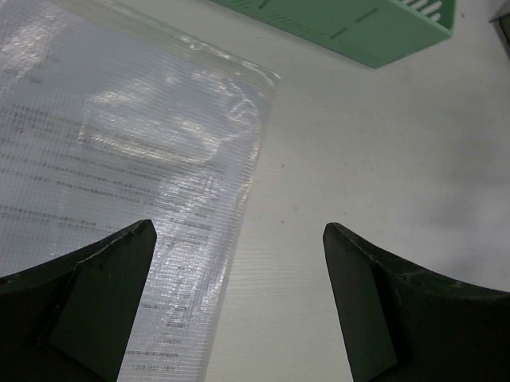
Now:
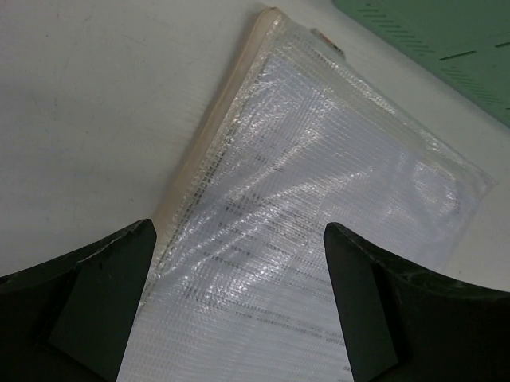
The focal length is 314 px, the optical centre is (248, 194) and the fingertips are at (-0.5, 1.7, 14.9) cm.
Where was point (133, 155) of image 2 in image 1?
out of view
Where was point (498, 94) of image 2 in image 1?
out of view
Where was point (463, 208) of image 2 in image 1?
[254, 102]
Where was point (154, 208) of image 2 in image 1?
out of view
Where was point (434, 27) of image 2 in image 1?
out of view
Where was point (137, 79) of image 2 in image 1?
out of view
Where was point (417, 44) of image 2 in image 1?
out of view
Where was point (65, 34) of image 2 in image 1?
out of view
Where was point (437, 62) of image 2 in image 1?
out of view
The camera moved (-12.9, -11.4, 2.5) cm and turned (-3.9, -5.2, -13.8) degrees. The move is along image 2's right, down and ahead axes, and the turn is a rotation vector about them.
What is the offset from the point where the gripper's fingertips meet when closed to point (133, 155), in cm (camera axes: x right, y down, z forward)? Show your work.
Same point in image 1: out of view, so can't triangulate
Depth by eye ≈ 17.1 cm
Right of the camera = (x − centre x) × depth ÷ focal length = (133 − 248) × 17.1 ÷ 314 = -6.3 cm
Down from the camera = (y − centre y) × depth ÷ focal length = (155 − 194) × 17.1 ÷ 314 = -2.1 cm
Offset = (right, down, depth) − fingertips = (-6.3, -2.1, 17.1) − (-0.5, 1.7, 14.9) = (-5.8, -3.8, 2.2) cm
Is that point where the fingertips would close? no
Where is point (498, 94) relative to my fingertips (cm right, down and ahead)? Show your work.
Same point in image 1: out of view, so can't triangulate
Depth by eye ≈ 22.3 cm
Right of the camera ≈ 18.0 cm
Down from the camera ≈ -7.2 cm
Offset = (right, down, depth) − fingertips = (18.0, -7.2, 22.3) − (-0.5, 1.7, 14.9) = (18.5, -8.9, 7.4) cm
Is that point where the fingertips would close? no
